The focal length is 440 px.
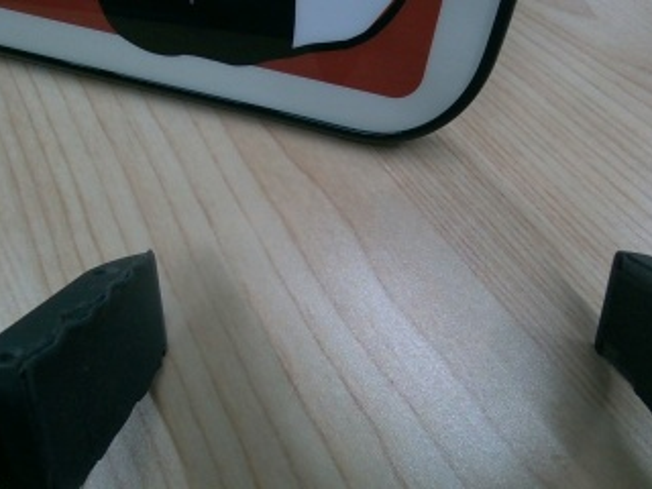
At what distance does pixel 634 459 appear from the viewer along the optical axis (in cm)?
8.3

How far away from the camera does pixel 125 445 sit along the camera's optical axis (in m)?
0.088

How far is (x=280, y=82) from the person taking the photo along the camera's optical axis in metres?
0.112

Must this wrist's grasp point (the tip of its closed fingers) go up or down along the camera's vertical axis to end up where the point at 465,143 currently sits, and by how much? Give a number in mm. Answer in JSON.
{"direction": "up", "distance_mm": 34}

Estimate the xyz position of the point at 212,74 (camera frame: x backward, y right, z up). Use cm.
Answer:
(-11.7, -2.9, 4.5)

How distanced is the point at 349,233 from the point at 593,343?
0.059 meters

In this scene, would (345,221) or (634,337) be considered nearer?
(634,337)

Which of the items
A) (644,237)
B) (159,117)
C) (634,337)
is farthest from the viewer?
(159,117)

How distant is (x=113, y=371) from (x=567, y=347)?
8.7cm

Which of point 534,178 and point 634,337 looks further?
point 534,178

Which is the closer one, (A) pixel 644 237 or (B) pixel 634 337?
(B) pixel 634 337

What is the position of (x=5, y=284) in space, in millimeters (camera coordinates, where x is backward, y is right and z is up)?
(-104, -74, -9)

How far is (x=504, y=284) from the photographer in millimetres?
100

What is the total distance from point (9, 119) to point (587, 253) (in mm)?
158

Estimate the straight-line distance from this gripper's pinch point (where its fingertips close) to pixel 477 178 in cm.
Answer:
3.5

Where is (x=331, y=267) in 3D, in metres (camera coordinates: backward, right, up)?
(-0.103, 0.001, -0.005)

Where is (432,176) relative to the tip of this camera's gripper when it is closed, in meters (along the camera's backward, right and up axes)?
(-0.002, 0.014, 0.024)

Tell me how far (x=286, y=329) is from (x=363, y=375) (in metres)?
0.019

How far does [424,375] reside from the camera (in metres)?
0.092

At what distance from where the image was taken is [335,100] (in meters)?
0.110

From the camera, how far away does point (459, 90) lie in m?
0.098

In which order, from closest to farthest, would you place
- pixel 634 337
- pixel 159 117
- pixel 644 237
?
pixel 634 337 → pixel 644 237 → pixel 159 117

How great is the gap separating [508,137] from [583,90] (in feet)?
0.100

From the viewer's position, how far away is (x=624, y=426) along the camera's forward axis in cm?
8.6

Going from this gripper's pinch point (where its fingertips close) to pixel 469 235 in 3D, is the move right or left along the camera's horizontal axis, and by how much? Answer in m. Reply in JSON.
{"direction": "right", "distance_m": 0.022}

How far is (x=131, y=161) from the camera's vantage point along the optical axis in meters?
0.119

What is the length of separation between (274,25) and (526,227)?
0.077 m
